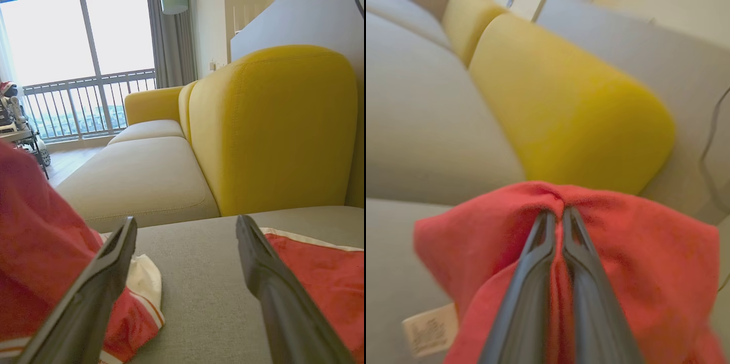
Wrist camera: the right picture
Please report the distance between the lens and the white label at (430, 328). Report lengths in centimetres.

22.8 centimetres

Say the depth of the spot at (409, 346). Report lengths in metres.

0.210 metres

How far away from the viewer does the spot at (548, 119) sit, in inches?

26.4 inches

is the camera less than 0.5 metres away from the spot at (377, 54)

no

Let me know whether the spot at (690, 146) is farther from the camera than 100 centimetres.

no

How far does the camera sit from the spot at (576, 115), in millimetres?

595 millimetres

